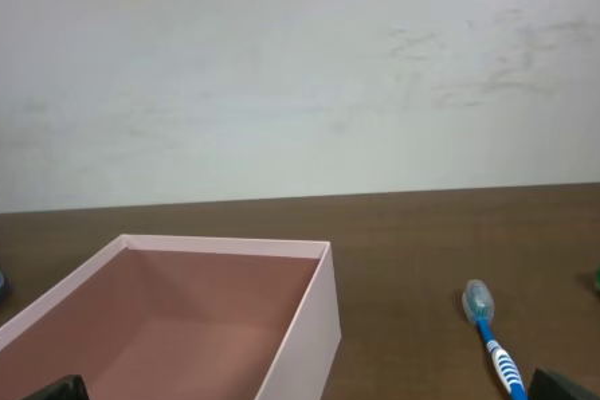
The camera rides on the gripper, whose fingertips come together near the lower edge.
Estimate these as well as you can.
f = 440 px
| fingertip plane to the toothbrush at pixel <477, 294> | 23.7 centimetres |
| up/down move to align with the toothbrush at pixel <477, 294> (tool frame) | down by 12.0 centimetres |
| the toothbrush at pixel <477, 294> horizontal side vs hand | right |
